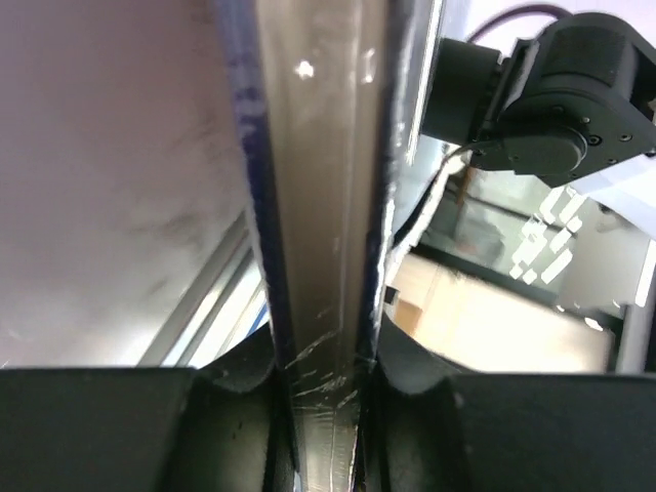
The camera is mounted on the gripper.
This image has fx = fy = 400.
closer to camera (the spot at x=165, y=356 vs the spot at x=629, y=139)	spot at x=165, y=356
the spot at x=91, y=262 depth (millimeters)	106
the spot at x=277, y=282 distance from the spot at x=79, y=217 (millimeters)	62
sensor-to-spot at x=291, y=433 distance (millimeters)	86
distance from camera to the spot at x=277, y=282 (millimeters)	69
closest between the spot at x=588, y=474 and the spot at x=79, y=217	spot at x=588, y=474
